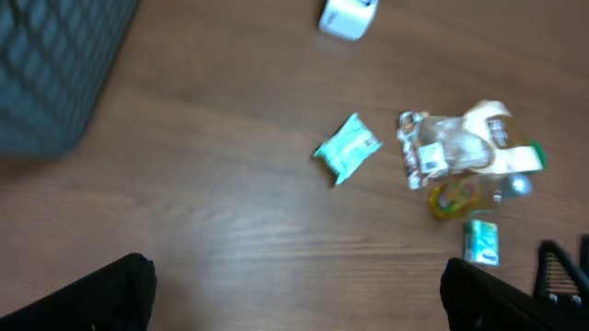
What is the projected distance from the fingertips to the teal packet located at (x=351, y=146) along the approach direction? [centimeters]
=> approximately 40.3 centimeters
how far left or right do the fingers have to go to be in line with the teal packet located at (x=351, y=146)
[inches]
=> right by 3.7 inches
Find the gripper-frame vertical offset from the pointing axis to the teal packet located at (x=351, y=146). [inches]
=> down by 4.8 inches
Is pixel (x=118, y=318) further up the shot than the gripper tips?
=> no
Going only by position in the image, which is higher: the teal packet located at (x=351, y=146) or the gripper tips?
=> the teal packet located at (x=351, y=146)
